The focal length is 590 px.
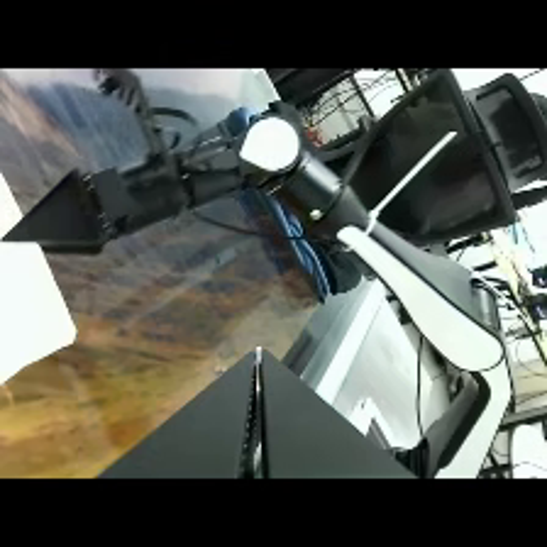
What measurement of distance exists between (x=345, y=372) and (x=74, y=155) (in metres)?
0.568

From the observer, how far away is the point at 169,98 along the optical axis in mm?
850

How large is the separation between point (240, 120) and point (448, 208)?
1082 millimetres

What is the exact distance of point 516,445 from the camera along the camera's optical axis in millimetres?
1670

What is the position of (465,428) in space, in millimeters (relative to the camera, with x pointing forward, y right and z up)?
(723, 259, -180)

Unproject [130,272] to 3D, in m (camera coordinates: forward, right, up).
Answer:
(0.669, -0.141, 0.012)

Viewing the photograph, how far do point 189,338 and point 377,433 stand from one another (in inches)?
16.99

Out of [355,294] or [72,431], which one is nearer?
[72,431]

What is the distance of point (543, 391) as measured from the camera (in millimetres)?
4040

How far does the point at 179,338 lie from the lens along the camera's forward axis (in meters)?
0.696

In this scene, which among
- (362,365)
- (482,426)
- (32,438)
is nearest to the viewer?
(32,438)

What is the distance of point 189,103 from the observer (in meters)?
0.891

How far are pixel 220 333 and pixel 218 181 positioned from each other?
285mm

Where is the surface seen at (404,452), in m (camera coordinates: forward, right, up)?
(0.808, 0.206, -0.235)

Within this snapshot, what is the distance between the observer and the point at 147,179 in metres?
0.508

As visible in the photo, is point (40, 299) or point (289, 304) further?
point (289, 304)

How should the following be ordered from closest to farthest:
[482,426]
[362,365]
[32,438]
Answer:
[32,438] < [482,426] < [362,365]

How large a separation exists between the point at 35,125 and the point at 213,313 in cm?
31.0

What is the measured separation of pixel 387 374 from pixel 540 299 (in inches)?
73.24

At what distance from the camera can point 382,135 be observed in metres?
1.884

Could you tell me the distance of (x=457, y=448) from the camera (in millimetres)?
726

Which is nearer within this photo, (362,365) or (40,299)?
(40,299)

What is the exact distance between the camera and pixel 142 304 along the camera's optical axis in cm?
66.7
